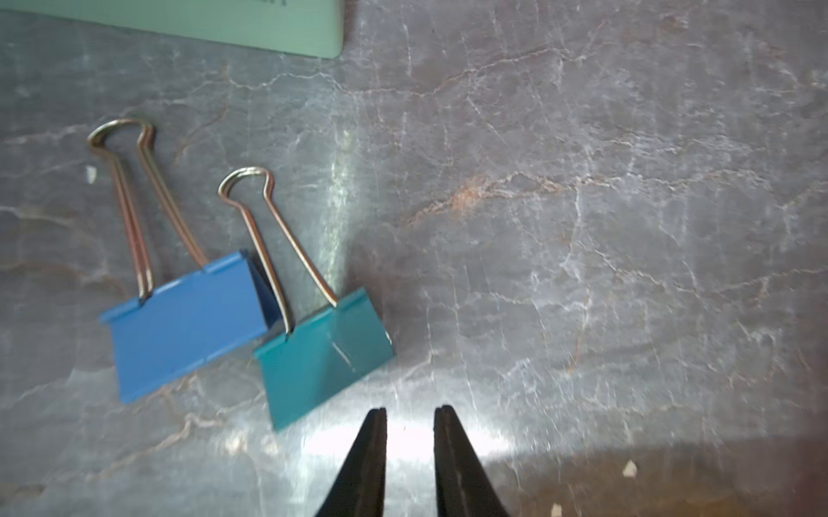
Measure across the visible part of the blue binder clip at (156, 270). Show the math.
True span ~ 9.7 cm
Opposite edges: (87, 138), (204, 362)
Apparent span = sqrt((204 - 87)**2 + (362 - 138)**2) = 253 px
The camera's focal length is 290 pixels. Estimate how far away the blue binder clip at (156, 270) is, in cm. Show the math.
Distance = focal length * true span / apparent span = 290 * 9.7 / 253 = 11.1 cm
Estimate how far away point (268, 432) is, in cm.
12.8
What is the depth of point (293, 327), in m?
0.13
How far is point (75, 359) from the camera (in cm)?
11.4
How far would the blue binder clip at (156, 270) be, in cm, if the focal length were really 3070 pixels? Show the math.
Distance = focal length * true span / apparent span = 3070 * 9.7 / 253 = 117.7 cm
